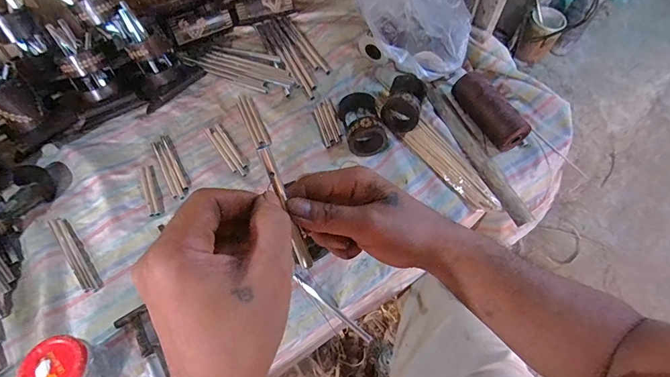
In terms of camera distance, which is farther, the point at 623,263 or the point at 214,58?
the point at 623,263

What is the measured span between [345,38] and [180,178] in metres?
0.440

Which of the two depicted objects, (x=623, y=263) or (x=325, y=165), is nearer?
(x=325, y=165)

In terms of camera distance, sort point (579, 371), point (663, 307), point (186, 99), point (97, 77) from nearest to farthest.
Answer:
point (579, 371) < point (97, 77) < point (186, 99) < point (663, 307)

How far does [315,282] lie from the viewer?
0.547 meters

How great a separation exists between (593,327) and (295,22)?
0.774m

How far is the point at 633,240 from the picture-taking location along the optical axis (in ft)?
3.349

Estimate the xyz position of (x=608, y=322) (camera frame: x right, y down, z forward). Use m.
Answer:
(0.228, 0.111, 0.312)

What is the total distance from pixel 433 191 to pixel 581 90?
0.716m

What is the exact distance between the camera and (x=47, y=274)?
544 millimetres

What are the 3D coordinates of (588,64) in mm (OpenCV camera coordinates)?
(737, -362, 1091)

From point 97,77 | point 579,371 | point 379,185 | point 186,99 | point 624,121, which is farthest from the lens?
point 624,121

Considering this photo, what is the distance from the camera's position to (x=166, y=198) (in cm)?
61.5

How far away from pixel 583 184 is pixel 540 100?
0.516 meters

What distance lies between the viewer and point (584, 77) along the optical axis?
3.479 feet

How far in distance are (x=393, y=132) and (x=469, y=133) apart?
0.142 metres

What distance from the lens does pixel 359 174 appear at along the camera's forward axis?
0.931 feet

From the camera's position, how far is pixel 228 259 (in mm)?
203

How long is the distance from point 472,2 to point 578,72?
1.883 feet

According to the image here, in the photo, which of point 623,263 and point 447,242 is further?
point 623,263

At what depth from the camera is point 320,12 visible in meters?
0.828

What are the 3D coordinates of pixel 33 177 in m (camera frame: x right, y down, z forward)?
(-0.496, -0.018, 0.621)

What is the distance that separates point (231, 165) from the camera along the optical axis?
0.651m
